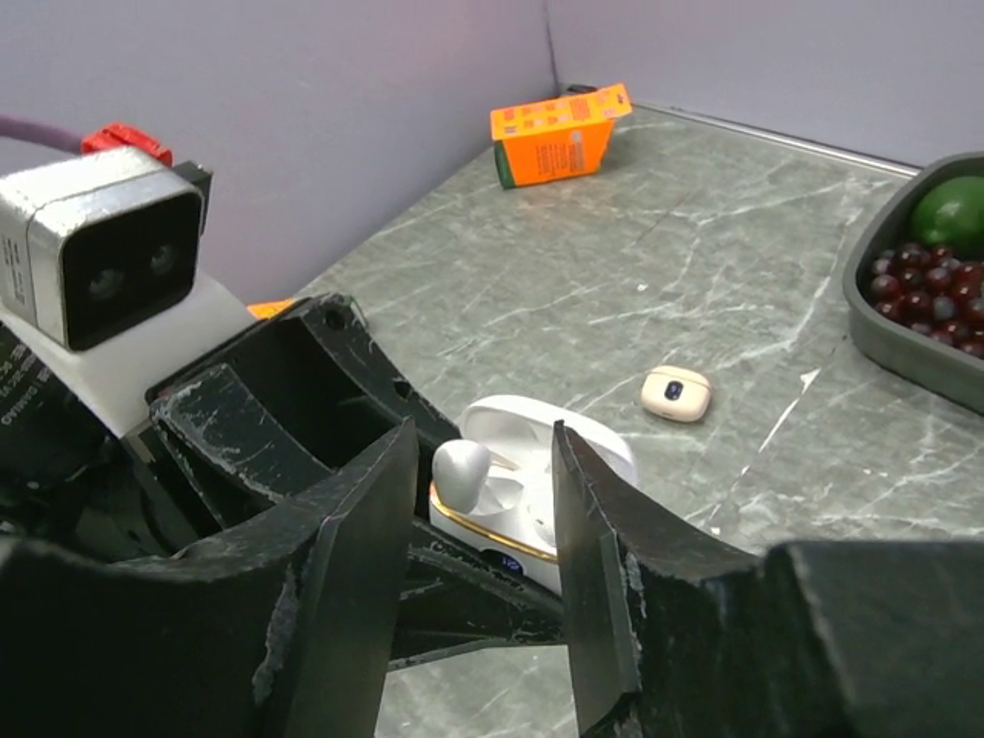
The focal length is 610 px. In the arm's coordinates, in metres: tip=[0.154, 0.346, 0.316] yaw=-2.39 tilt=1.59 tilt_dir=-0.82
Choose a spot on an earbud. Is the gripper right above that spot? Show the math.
Earbud: pixel (463, 462)
Going straight down, the gripper lands at: (502, 487)
Offset right in the image ≈ -0.008 m
Offset up in the image ≈ 0.002 m
Image right, in the arm's axes = (cos(yaw), sin(yaw)) = (cos(-2.39), sin(-2.39)) = (-0.731, -0.683)
Image up, in the arm's axes = (-sin(yaw), cos(yaw)) = (0.683, -0.731)
Move = offset right × image right + offset up × image up = -0.008 × (-0.731, -0.683) + 0.002 × (0.683, -0.731) = (0.007, 0.004) m
New position = tip + move = (0.154, 0.346) + (0.007, 0.004) = (0.161, 0.350) m
Length of the move = √(0.007² + 0.004²) = 0.008 m
Lined up (within 0.02 m)? 0.008 < 0.02, so yes
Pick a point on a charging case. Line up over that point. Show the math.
Charging case: pixel (511, 521)
Going straight down, the gripper lands at: (502, 487)
Offset right in the image ≈ 0.002 m
Offset up in the image ≈ -0.011 m
Image right, in the arm's axes = (cos(yaw), sin(yaw)) = (cos(-2.39), sin(-2.39)) = (-0.731, -0.683)
Image up, in the arm's axes = (-sin(yaw), cos(yaw)) = (0.683, -0.731)
Move = offset right × image right + offset up × image up = 0.002 × (-0.731, -0.683) + (-0.011) × (0.683, -0.731) = (-0.009, 0.007) m
New position = tip + move = (0.154, 0.346) + (-0.009, 0.007) = (0.145, 0.353) m
Length of the move = √((-0.009)² + 0.007²) = 0.011 m
Already lined up (within 0.02 m)? 0.011 < 0.02, so yes
